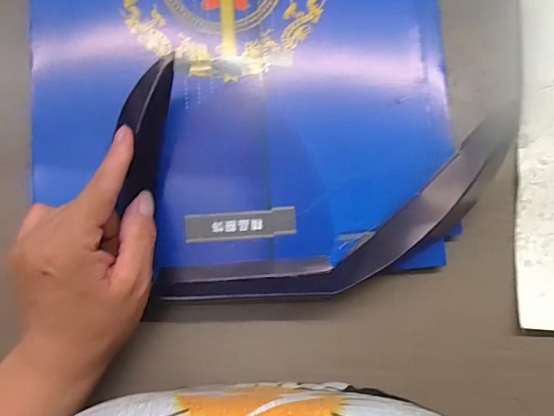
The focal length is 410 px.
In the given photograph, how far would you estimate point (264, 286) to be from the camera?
0.941 feet

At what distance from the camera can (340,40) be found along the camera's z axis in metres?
0.303

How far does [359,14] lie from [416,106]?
8.0 cm

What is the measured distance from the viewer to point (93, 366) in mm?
240

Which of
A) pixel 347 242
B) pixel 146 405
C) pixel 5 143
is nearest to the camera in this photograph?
pixel 146 405

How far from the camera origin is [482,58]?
0.314 m

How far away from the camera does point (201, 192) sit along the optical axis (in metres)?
0.297

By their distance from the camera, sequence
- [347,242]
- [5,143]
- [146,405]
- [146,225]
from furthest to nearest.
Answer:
1. [5,143]
2. [347,242]
3. [146,225]
4. [146,405]

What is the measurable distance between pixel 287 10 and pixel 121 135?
0.154m

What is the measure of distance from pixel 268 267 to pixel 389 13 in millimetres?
206

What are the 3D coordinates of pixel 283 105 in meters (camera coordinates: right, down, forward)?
(0.005, -0.074, 0.299)

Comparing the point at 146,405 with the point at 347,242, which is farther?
the point at 347,242

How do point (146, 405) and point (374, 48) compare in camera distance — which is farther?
point (374, 48)

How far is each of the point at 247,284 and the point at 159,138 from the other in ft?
0.380

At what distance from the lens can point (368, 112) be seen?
298 mm

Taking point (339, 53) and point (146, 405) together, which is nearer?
point (146, 405)

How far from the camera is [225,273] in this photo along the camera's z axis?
0.285 m

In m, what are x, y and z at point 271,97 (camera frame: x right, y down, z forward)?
(-0.004, -0.080, 0.300)

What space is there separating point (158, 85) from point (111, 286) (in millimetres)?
129

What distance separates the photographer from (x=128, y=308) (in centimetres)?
24.1

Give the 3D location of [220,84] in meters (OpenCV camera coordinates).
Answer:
(-0.041, -0.089, 0.300)

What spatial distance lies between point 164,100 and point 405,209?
17.5 cm

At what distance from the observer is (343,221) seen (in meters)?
0.293
